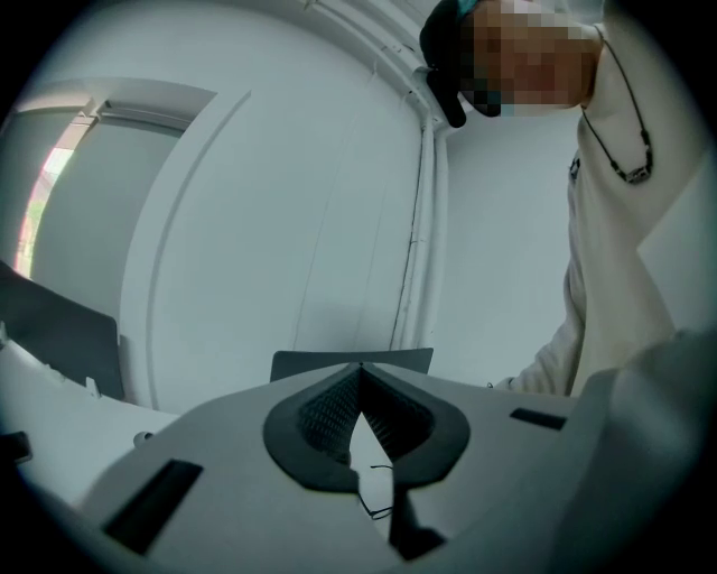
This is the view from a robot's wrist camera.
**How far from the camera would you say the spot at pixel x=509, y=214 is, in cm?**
72.1

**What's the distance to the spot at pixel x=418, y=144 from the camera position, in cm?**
99.6

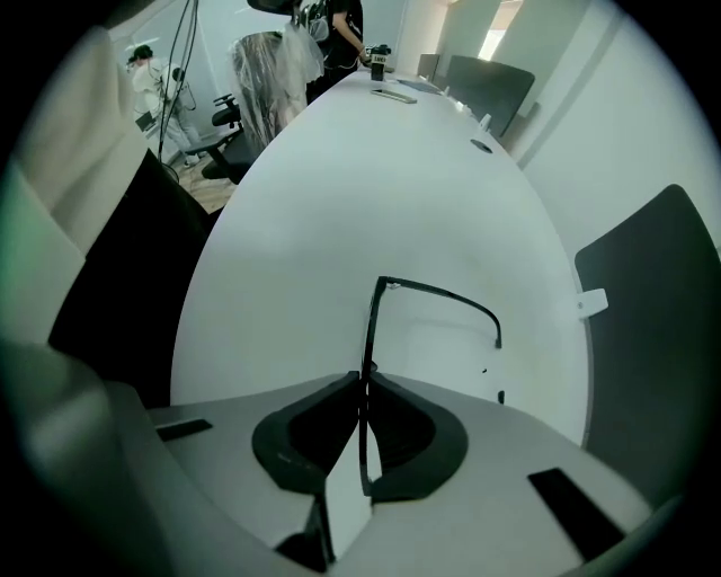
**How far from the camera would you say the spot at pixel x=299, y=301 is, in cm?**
15.1

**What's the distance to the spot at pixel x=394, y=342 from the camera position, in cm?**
14.5

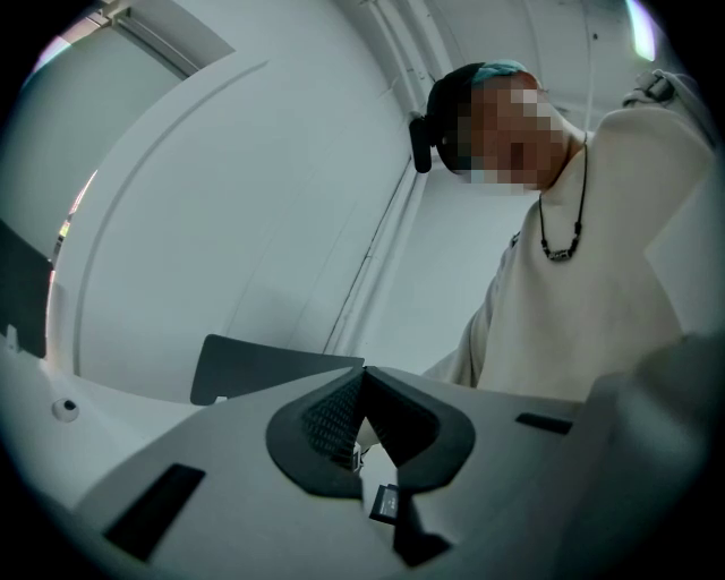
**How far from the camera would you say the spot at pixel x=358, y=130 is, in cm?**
73.2

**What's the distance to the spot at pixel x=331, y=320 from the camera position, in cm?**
87.5

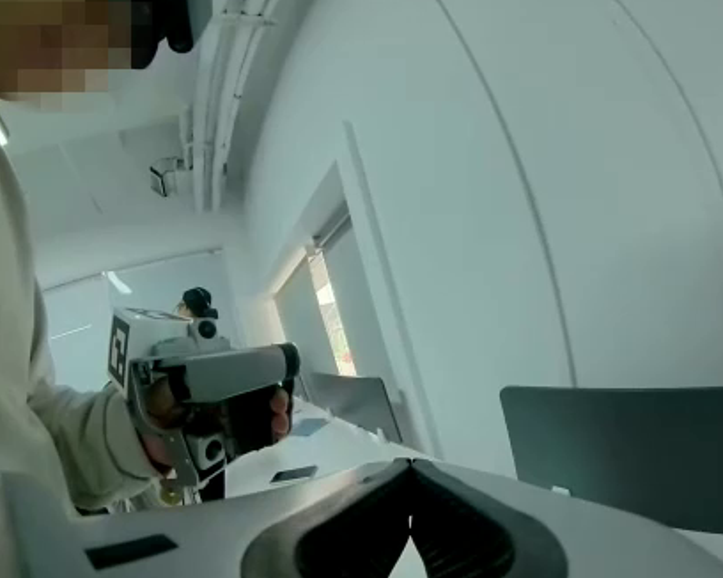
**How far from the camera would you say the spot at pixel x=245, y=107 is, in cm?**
181.1

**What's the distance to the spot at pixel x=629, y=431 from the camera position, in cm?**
20.7

